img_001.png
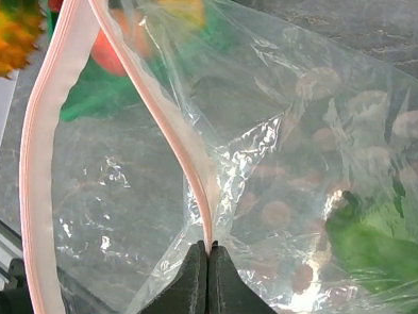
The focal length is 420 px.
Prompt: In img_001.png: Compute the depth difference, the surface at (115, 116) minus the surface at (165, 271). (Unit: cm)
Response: 8.9

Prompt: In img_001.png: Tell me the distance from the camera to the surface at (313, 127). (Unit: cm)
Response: 37.7

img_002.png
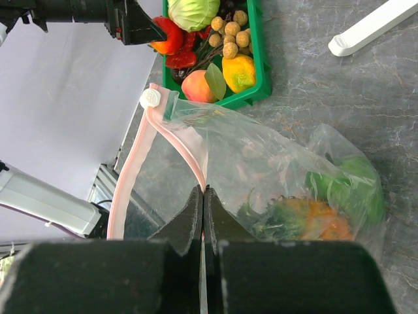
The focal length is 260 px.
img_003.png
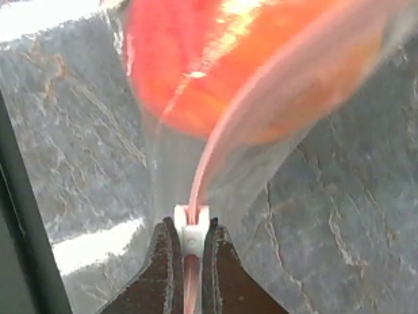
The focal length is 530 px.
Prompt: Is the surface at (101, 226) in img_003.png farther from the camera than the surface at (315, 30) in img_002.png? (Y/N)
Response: N

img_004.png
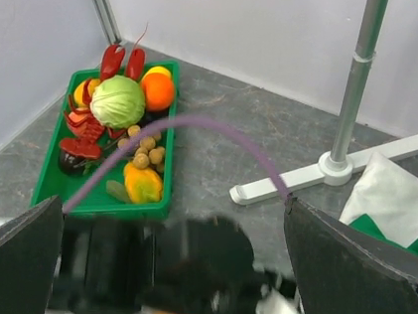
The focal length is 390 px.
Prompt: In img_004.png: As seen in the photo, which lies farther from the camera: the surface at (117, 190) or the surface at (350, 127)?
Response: surface at (117, 190)

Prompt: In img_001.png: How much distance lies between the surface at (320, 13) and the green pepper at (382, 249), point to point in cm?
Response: 22.7

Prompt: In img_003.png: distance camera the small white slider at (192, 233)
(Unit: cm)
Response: 13.6

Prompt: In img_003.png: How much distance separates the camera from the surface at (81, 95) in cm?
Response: 33.0

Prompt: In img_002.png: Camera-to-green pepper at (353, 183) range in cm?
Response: 31.3

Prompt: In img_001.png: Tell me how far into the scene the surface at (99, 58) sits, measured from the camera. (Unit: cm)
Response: 48.3

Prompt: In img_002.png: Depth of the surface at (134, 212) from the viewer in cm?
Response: 65.4

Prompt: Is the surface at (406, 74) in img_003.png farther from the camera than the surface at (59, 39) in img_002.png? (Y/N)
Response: N

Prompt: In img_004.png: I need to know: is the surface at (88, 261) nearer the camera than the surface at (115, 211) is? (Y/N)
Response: Y

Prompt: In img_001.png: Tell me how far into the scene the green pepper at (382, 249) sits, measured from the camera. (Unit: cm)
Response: 31.5

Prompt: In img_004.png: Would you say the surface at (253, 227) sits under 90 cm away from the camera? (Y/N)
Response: Y

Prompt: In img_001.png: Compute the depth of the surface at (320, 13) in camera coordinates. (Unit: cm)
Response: 40.4

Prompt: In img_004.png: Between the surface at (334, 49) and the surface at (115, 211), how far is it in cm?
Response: 47.3

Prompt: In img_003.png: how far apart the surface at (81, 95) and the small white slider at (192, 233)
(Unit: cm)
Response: 21.6

